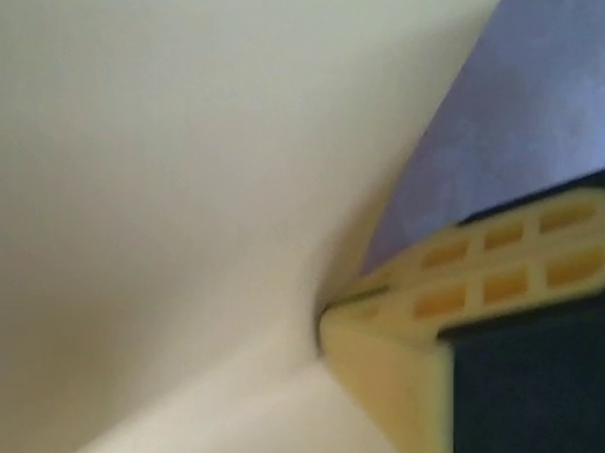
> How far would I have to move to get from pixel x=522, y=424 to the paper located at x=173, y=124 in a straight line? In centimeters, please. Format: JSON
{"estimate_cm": 8.0}
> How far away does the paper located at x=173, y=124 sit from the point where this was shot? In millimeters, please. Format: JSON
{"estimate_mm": 118}
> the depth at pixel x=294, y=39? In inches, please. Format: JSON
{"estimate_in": 5.4}
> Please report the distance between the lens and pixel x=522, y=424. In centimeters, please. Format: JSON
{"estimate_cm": 10.8}
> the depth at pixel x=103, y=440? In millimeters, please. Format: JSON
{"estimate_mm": 110}
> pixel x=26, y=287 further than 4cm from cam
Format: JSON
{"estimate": true}
